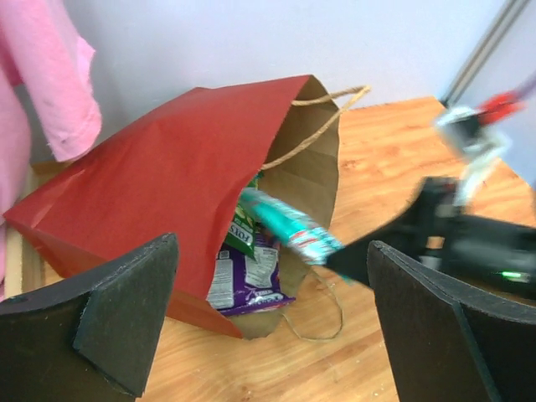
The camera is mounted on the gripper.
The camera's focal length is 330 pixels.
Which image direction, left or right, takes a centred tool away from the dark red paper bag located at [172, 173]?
right
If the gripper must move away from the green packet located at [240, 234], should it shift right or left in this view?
right
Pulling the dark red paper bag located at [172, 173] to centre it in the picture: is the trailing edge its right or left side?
left
